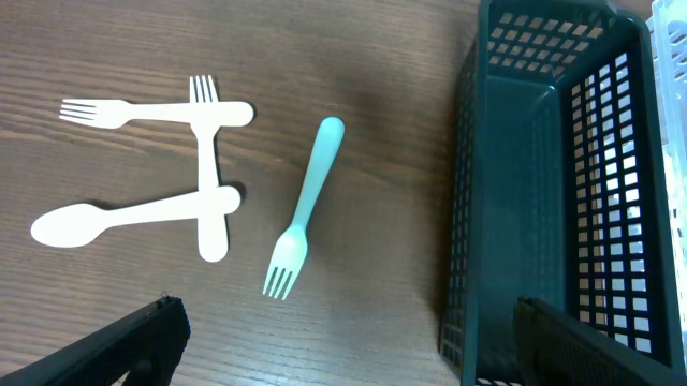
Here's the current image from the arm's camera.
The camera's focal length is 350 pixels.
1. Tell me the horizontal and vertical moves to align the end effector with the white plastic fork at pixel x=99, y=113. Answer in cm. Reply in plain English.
It needs 21.4 cm to the left and 0.3 cm up.
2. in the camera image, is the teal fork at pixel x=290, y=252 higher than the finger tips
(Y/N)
Y.
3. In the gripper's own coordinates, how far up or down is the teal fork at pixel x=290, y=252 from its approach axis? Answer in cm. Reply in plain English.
For the arm to point straight at the teal fork at pixel x=290, y=252, its up/down shift in the gripper's own frame is 9.3 cm down.
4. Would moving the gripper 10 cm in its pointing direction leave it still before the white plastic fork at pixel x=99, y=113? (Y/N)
Y
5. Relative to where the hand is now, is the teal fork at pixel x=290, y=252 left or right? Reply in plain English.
Left, I think.
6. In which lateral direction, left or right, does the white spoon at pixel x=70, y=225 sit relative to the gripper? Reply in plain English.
Looks like left.
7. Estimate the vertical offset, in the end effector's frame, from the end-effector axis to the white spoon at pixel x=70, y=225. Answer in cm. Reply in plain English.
For the arm to point straight at the white spoon at pixel x=70, y=225, its up/down shift in the gripper's own frame is 6.9 cm down.
